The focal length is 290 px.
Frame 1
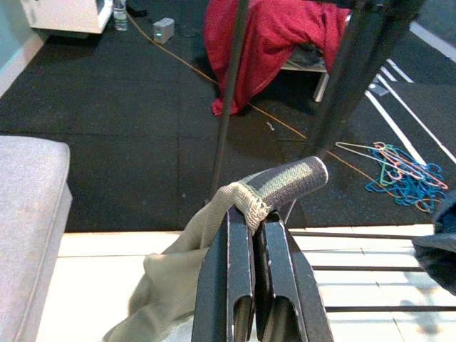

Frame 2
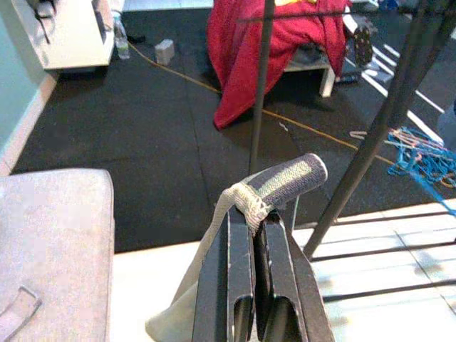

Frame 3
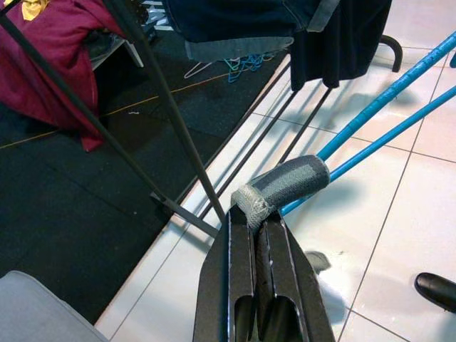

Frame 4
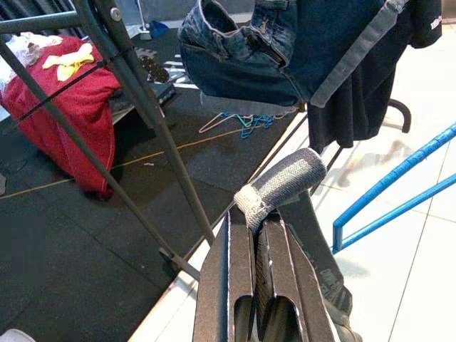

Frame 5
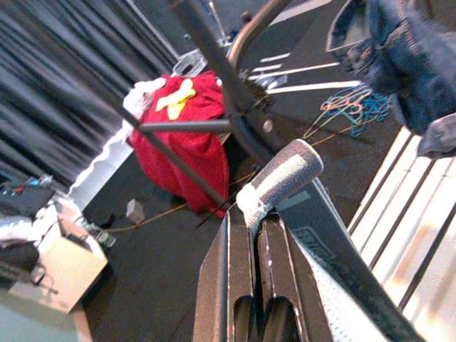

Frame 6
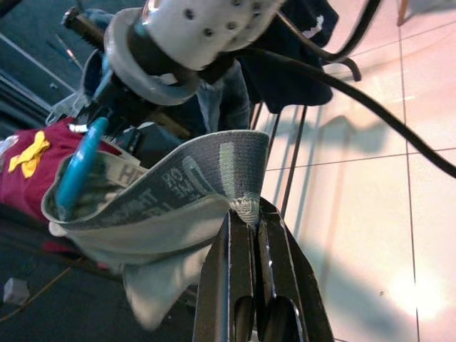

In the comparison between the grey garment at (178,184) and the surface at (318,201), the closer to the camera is the grey garment at (178,184).
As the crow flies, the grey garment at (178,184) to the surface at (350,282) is 81.7 cm.
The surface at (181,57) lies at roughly 16.7 cm from the camera.
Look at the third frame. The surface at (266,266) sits 7.2 cm from the camera.
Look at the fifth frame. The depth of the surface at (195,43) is 25.3 cm.
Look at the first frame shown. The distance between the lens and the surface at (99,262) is 82.6 cm.
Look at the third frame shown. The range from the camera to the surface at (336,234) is 85.4 cm.
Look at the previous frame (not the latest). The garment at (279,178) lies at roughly 8.7 cm from the camera.
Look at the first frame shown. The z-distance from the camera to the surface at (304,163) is 10.0 cm.
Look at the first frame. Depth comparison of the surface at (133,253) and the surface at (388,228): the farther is the surface at (388,228).
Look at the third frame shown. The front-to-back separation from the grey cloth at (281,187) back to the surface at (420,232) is 71.9 cm.
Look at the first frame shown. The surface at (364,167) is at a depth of 124.5 cm.
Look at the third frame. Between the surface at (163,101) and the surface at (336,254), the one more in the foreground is the surface at (163,101).
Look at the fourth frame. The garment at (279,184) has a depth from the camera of 9.2 cm.
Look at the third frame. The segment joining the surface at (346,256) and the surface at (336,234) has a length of 6.7 cm.
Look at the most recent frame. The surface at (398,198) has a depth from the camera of 83.1 cm.
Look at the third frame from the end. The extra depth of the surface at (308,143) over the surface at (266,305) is 122.5 cm.
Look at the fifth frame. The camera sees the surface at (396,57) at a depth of 36.0 cm.
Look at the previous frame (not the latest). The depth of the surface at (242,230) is 8.5 cm.
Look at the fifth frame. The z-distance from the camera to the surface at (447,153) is 35.3 cm.
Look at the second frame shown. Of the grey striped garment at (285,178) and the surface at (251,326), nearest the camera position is the surface at (251,326).
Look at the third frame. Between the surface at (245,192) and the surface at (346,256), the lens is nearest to the surface at (245,192).
